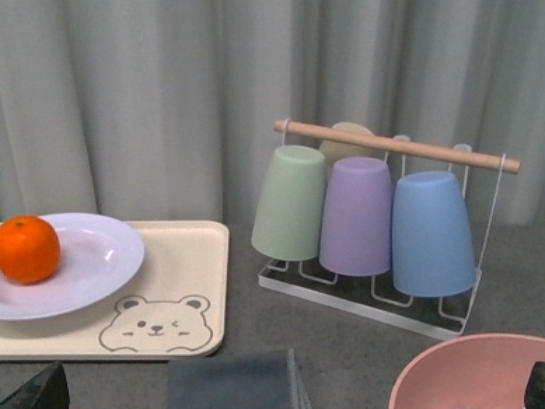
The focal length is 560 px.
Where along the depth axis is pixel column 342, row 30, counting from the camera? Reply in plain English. That's 72.2 centimetres.
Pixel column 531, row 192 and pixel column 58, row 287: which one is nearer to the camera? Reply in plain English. The nearer one is pixel column 58, row 287.
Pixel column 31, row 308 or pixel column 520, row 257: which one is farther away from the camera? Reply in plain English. I think pixel column 520, row 257.
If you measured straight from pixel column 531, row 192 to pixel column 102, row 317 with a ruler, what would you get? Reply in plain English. Best guess: 60.4 centimetres.
